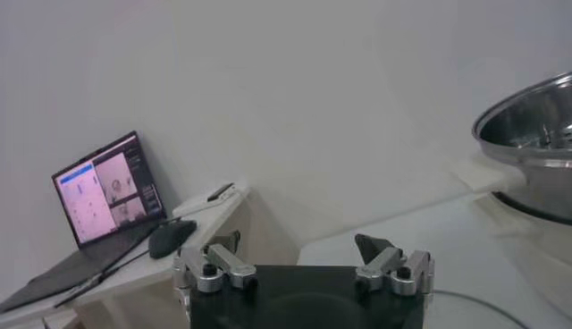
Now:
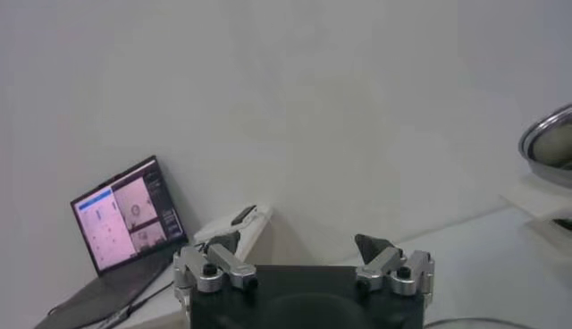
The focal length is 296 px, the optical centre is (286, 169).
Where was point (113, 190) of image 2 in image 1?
[95, 165]
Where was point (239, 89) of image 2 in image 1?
[219, 67]
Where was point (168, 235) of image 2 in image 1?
[147, 210]
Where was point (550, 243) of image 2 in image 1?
[489, 217]
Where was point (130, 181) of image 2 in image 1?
[111, 156]
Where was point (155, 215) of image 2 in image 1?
[135, 191]
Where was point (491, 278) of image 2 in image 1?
[446, 255]
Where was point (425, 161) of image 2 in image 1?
[398, 144]
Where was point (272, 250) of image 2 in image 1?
[248, 228]
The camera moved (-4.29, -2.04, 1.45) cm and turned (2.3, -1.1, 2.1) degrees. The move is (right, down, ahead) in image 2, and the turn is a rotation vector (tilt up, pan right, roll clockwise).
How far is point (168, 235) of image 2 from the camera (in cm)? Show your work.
In image 1: (147, 210)
Lens distortion: small
With the camera's turn undone = (147, 210) rotated by (-2.3, 1.1, -2.1) degrees = (155, 227)
Shift in x = 155 - 168 = -13 px
Pixels from centre = 155 - 286 = -131 px
Depth = (focal length * move right - pixels from centre * move ahead) / shift = (296 * (-4.29) - (-131) * 1.45) / (-13) = (-1269.84 - (-189.95)) / (-13) = -1079.89 / (-13) = 83.1 cm
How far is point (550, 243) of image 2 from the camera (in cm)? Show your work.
In image 1: (489, 217)
Lens distortion: small
With the camera's turn undone = (489, 217) rotated by (-2.3, 1.1, -2.1) degrees = (501, 222)
Shift in x = 501 - 550 = -49 px
Pixels from centre = 501 - 286 = 215 px
Depth = (focal length * move right - pixels from centre * move ahead) / shift = (296 * (-4.29) - 215 * 1.45) / (-49) = (-1269.84 - 311.75) / (-49) = -1581.59 / (-49) = 32.3 cm
